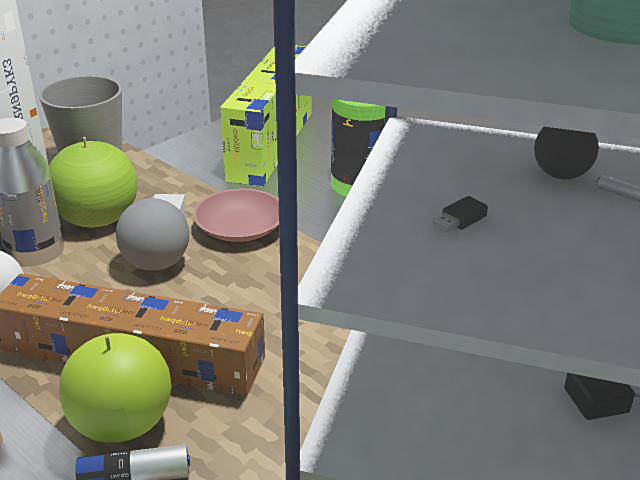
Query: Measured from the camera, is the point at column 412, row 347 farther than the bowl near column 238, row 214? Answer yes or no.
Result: No
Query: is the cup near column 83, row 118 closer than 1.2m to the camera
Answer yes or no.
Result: Yes
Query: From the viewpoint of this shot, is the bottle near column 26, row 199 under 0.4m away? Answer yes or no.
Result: No
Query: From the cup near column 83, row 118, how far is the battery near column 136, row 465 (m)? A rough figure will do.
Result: 0.40m
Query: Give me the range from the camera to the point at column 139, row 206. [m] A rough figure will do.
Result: 0.71m
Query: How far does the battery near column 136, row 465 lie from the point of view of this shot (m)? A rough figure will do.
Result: 0.53m
